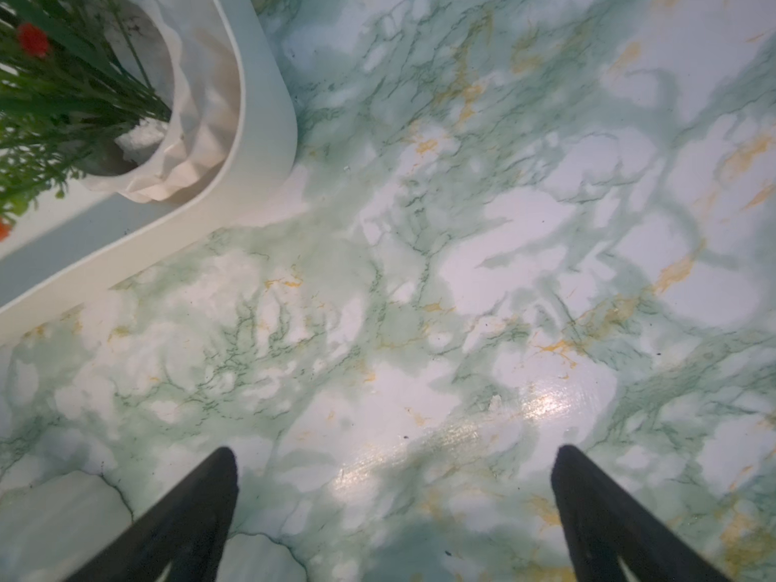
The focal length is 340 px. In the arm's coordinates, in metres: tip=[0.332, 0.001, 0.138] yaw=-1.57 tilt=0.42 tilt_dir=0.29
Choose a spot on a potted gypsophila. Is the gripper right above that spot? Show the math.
Potted gypsophila: at (20, 88)
Where the gripper would land: (408, 346)
Error right in the image ≈ -0.115 m
Error up in the image ≈ 0.103 m
Image right, in the arm's axes = (cos(yaw), sin(yaw)) = (cos(-1.57), sin(-1.57)) = (0.001, -1.000)
Image up, in the arm's axes = (-sin(yaw), cos(yaw)) = (1.000, 0.001)
Move = error right * image right + error up * image up = -0.115 * (0.001, -1.000) + 0.103 * (1.000, 0.001) = (0.103, 0.115) m
Goal = tip + move = (0.332, 0.001) + (0.103, 0.115) = (0.435, 0.116) m
Length of the move = sqrt(0.103^2 + 0.115^2) = 0.154 m
Lined up (within 0.02 m)? 0.154 >= 0.02, so no
